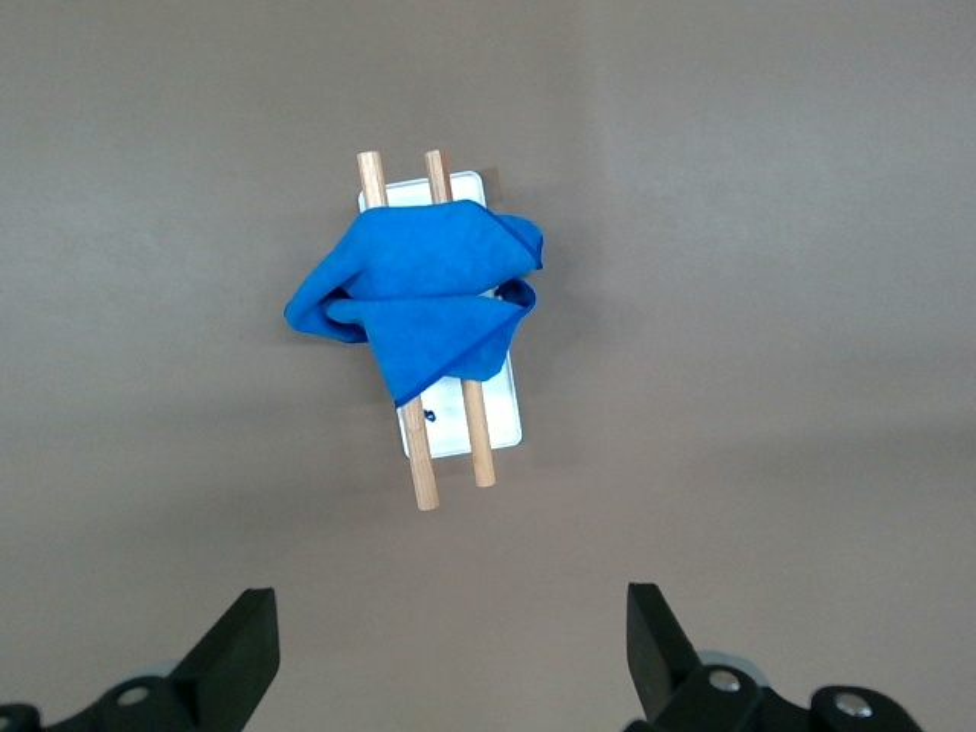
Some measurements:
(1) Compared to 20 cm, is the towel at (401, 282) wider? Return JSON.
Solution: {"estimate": false}
